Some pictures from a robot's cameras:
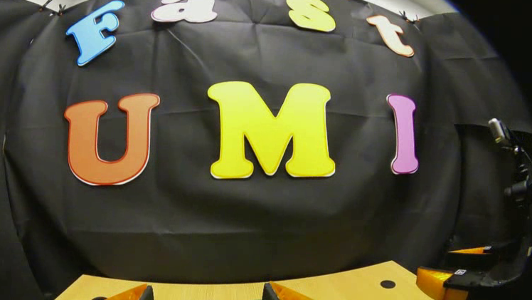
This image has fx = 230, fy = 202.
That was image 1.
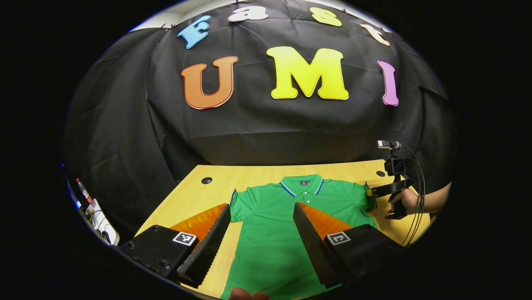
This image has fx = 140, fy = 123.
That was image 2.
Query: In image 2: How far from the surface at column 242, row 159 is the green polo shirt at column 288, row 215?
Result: 39.3 cm.
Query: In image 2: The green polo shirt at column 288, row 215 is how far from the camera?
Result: 34.4 cm.
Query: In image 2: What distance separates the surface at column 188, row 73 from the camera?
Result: 47.3 cm.
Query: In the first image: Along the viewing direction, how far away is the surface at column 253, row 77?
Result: 62.4 cm.
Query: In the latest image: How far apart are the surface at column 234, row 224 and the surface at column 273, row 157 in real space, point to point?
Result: 39.2 cm.
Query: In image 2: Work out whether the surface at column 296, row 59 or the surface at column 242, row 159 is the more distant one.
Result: The surface at column 242, row 159.
